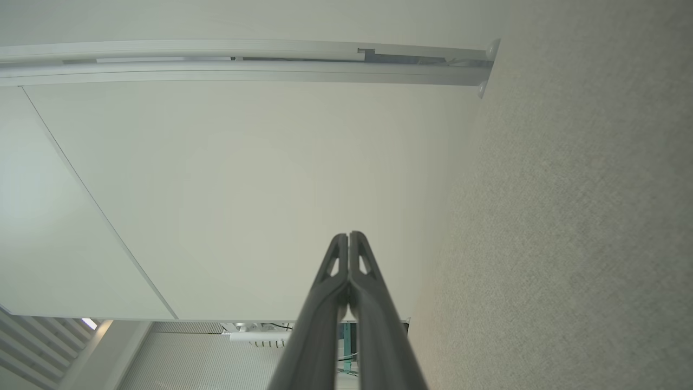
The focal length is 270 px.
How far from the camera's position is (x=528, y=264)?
0.682 ft

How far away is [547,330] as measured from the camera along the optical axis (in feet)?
0.598

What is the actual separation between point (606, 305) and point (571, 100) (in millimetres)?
129

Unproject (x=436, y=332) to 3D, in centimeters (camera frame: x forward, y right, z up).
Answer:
(40.9, 13.8, -21.1)

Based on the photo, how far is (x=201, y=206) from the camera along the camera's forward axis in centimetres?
67.0

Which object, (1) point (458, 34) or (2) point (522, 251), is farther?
(1) point (458, 34)

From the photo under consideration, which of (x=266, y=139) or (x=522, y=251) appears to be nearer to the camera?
(x=522, y=251)

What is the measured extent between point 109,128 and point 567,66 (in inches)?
29.87

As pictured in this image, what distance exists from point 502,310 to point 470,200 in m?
0.135

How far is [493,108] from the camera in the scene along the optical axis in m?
0.294

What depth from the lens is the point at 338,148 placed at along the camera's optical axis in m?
0.591

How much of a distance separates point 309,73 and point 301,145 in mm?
151

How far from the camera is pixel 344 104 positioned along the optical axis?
54.1 cm

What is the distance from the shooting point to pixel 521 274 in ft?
0.702

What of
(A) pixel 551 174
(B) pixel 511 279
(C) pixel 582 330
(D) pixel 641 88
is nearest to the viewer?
(D) pixel 641 88

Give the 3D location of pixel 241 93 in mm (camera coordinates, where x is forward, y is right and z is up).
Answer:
(523, -205, 199)

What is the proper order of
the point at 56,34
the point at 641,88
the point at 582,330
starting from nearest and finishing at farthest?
the point at 641,88 < the point at 582,330 < the point at 56,34

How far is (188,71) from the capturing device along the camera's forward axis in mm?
491

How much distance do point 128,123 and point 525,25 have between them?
69.2 centimetres

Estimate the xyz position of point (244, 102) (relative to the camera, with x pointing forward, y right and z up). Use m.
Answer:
(0.533, -0.203, 0.186)

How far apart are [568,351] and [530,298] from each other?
0.141 ft

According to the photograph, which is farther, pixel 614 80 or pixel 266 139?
pixel 266 139

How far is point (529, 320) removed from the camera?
20.0 cm
